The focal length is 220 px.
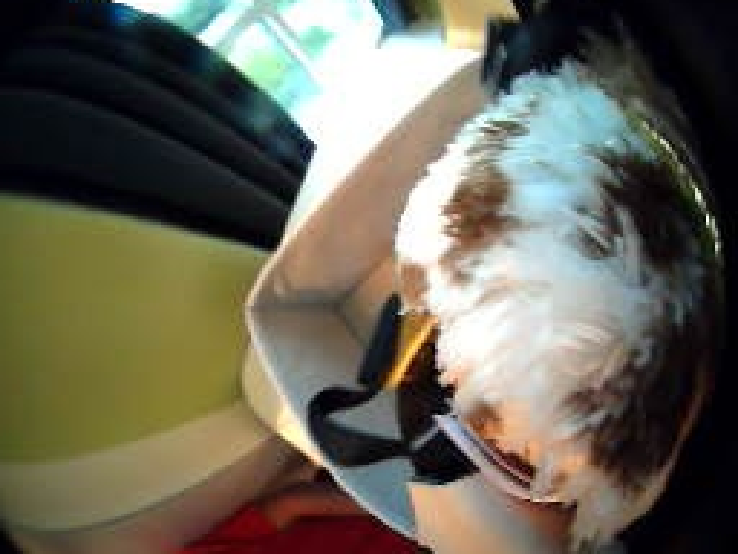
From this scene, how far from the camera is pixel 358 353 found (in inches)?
11.13

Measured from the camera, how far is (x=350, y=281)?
0.951 ft

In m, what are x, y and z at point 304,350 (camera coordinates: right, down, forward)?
(-0.062, 0.076, 0.216)

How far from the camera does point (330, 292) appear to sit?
0.280m

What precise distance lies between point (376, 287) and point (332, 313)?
0.068 m

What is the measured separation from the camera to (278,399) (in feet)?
1.252

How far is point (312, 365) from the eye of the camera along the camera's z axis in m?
0.211

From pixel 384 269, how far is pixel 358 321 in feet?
0.254

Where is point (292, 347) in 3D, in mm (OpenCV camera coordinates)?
(-72, 71, 207)

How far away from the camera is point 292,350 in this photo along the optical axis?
205mm

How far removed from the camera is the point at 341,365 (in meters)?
0.242

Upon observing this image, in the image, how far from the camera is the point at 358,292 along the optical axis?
1.023ft

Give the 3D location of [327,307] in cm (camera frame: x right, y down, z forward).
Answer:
(-5.4, 4.1, 29.7)

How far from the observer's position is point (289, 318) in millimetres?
231

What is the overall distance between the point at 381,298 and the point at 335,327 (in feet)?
0.233
